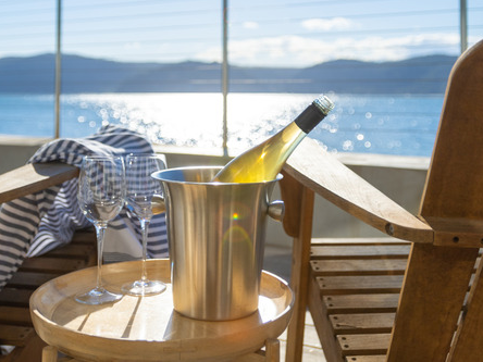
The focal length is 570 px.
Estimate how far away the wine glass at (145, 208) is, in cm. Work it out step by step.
Edges: (144, 155), (144, 296)
Real size ~ 23.5 cm
Apparent size = 296 - 155 = 141 px
Distance = focal length * real size / apparent size = 570 * 23.5 / 141 = 95.0 cm
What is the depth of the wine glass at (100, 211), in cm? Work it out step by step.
Edges: (102, 156), (99, 305)
Real size ~ 24.3 cm
Apparent size = sqrt((102 - 99)**2 + (305 - 156)**2) = 149 px
Distance = focal length * real size / apparent size = 570 * 24.3 / 149 = 93.0 cm
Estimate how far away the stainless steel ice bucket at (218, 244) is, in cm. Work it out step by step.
Edges: (218, 167), (218, 321)
Real size ~ 21.0 cm
Apparent size = 321 - 167 = 154 px
Distance = focal length * real size / apparent size = 570 * 21.0 / 154 = 77.7 cm
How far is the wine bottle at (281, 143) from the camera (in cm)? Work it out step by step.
Edges: (220, 182), (332, 101)
Real size ~ 23.5 cm
Apparent size = sqrt((332 - 220)**2 + (182 - 101)**2) = 138 px
Distance = focal length * real size / apparent size = 570 * 23.5 / 138 = 97.1 cm
